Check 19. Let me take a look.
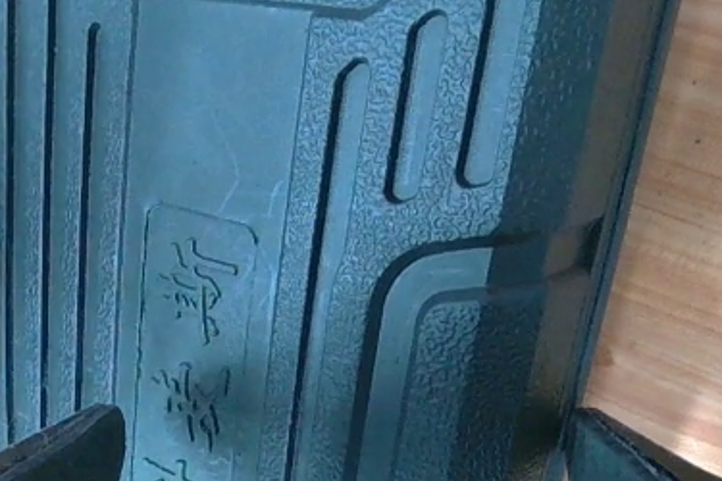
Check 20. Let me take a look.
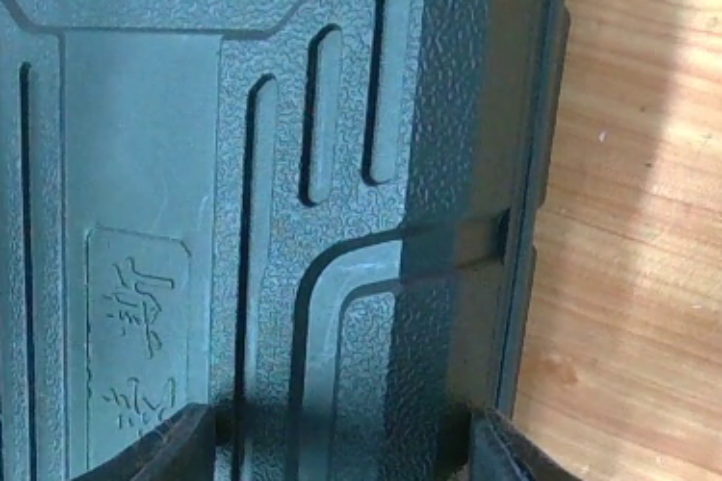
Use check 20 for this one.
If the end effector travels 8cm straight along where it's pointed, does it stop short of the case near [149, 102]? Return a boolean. False
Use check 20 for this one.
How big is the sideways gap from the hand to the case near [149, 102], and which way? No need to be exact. Left 4cm
